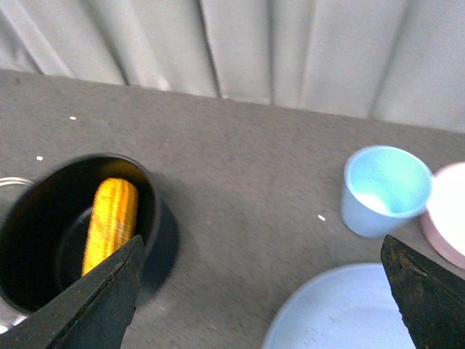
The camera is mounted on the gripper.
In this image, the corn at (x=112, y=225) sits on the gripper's left.
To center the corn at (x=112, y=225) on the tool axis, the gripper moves 14 centimeters left and 14 centimeters down.
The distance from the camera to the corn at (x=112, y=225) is 32 centimeters.
